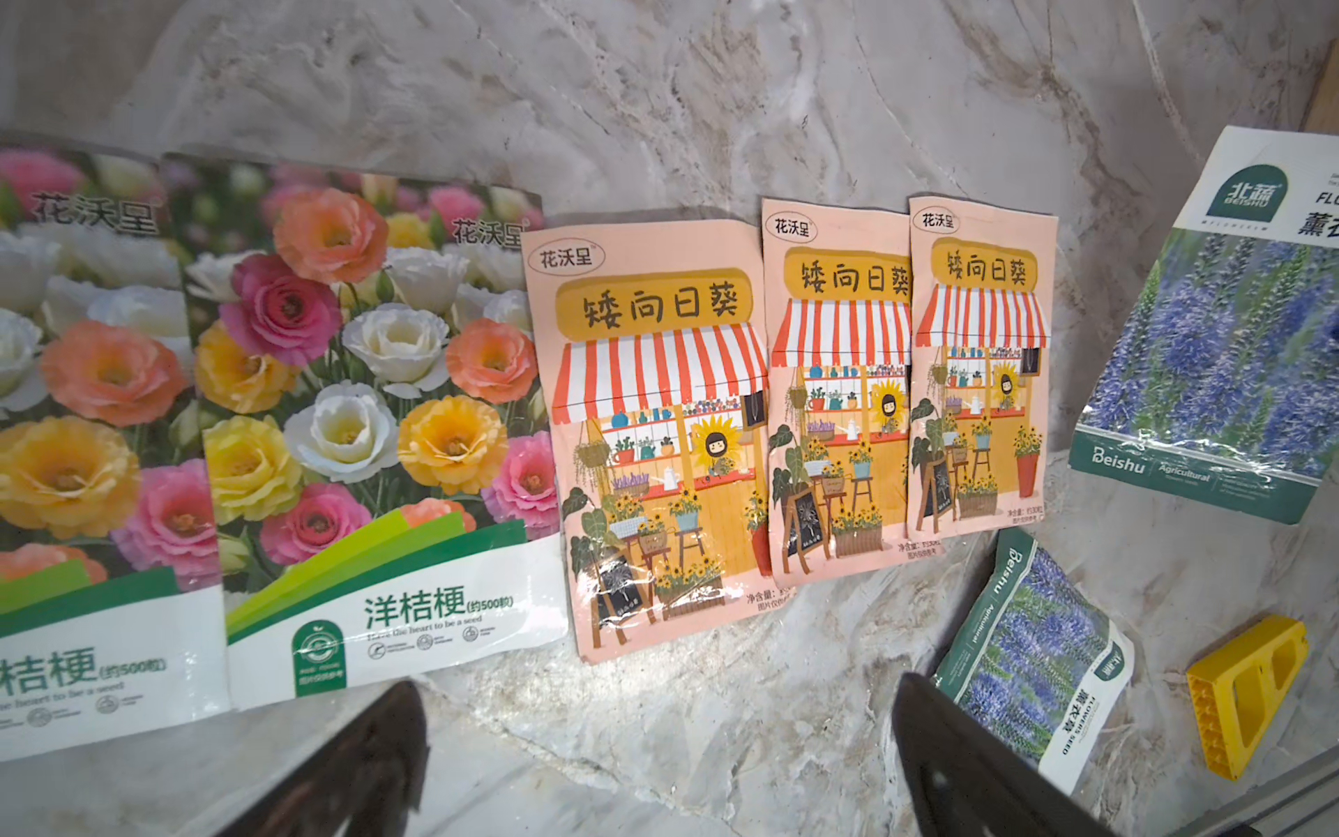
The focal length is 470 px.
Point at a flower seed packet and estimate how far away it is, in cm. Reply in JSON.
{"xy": [109, 545], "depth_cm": 15.0}
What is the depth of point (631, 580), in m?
0.208
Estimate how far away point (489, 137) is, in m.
0.180
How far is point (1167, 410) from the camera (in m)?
0.253
